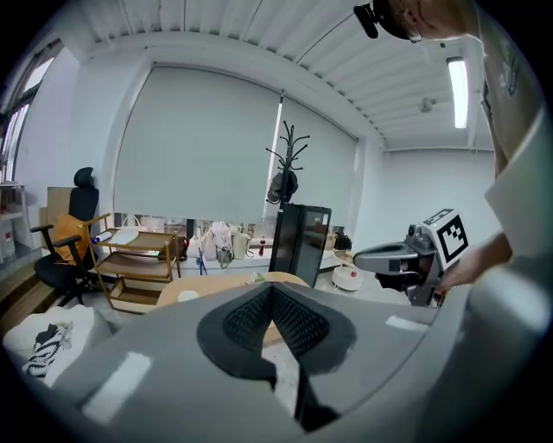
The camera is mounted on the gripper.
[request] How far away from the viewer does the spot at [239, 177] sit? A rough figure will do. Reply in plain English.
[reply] I'd say 1.4 m.
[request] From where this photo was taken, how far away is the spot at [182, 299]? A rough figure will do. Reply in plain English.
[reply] Close to 0.5 m.
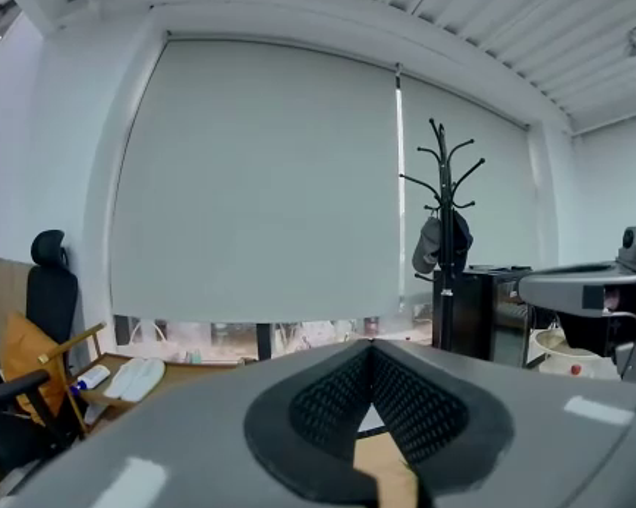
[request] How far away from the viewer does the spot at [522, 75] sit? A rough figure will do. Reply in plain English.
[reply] I'd say 1.2 m.
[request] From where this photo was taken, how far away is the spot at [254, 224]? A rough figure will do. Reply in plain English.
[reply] Close to 1.2 m.
